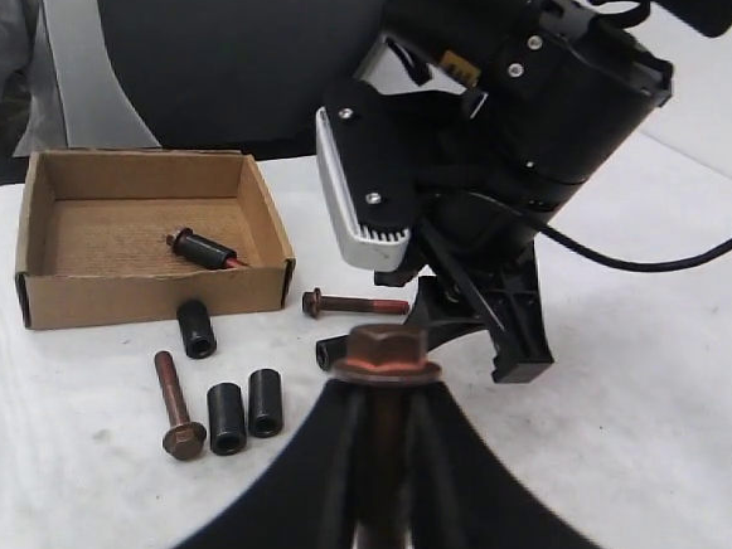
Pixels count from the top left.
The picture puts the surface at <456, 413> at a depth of 10.1 cm.
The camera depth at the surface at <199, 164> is 50.0 cm.
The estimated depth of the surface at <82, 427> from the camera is 31.4 cm.
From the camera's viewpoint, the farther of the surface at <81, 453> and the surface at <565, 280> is the surface at <565, 280>.
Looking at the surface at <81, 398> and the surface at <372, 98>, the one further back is the surface at <81, 398>.
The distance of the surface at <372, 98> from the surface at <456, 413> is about 19.1 cm.
